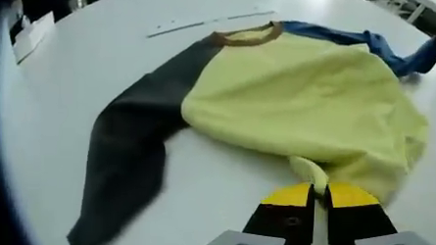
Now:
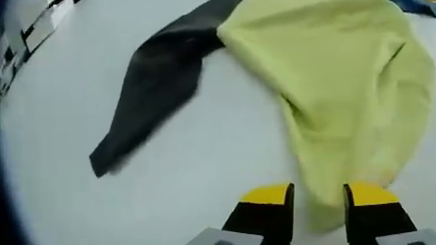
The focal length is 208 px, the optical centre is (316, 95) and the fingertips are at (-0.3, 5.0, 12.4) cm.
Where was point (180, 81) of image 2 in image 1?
[144, 171]
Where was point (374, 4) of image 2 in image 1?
[358, 60]
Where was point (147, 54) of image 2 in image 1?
[108, 125]
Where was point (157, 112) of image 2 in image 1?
[126, 207]
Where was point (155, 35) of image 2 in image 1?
[116, 100]
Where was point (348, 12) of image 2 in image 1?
[330, 71]
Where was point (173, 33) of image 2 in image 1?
[133, 103]
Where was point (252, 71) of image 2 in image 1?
[227, 150]
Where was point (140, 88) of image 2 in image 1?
[103, 174]
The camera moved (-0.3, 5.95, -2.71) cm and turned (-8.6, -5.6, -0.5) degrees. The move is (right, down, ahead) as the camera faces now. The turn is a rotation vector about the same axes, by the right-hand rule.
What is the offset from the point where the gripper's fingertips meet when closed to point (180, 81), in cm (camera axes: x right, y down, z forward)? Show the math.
Same point in image 1: (144, 171)
Lens distortion: too large to triangulate
Depth ≈ 17.7 cm
Right of the camera ≈ -13.7 cm
Down from the camera ≈ -1.4 cm
From the fingertips = (right, down, depth) − fingertips = (-13.7, -1.4, 17.7) − (-0.3, 5.0, 12.4) = (-13.4, -6.4, 5.3) cm
Would the fingertips close on that exact spot? no
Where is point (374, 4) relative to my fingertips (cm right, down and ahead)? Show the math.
Same point in image 1: (358, 60)
Lens distortion: too large to triangulate
Depth ≈ 28.5 cm
Right of the camera ≈ 8.8 cm
Down from the camera ≈ -13.9 cm
From the fingertips = (right, down, depth) − fingertips = (8.8, -13.9, 28.5) − (-0.3, 5.0, 12.4) = (9.1, -18.9, 16.1) cm
Would the fingertips close on that exact spot? no
